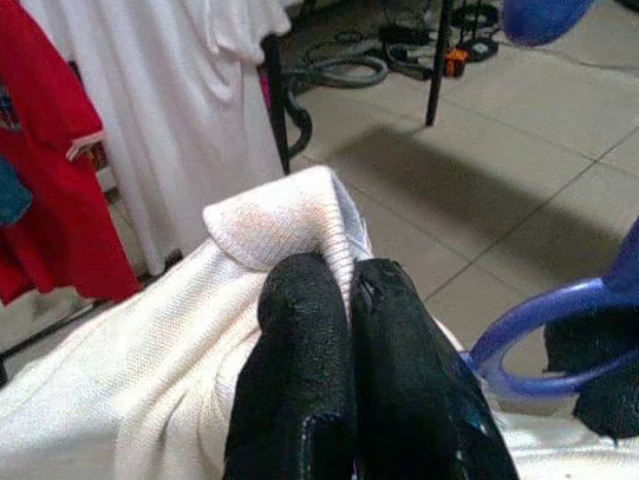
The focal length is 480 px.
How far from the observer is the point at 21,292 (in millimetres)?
919

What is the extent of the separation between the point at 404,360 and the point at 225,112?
825mm

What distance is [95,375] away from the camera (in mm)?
124

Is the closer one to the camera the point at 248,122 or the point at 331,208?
the point at 331,208

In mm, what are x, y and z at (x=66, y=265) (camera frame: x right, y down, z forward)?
(-465, 47, 862)

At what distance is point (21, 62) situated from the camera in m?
0.565

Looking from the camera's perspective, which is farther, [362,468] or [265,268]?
[265,268]

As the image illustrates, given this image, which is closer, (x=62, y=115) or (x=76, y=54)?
(x=62, y=115)

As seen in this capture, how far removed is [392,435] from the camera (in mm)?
62

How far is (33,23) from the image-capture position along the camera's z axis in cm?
55.3

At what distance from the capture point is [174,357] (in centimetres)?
11.6

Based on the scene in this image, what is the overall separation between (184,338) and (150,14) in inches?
29.93

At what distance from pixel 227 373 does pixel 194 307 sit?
0.023 m

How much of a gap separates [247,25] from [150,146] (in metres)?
0.300

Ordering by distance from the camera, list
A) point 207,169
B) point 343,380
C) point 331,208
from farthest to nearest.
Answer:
point 207,169
point 331,208
point 343,380

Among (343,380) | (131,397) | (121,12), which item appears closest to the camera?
(343,380)

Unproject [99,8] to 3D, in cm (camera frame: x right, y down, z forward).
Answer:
(-34.6, -36.4, 73.7)

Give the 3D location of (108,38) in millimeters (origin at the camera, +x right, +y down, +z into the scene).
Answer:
(-345, -329, 765)

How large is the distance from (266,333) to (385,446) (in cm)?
2.2

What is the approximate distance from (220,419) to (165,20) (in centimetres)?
77.3

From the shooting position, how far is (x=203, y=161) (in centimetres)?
91.4

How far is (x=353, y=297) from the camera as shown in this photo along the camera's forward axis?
0.275 feet

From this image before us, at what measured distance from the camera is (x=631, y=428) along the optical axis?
0.434ft
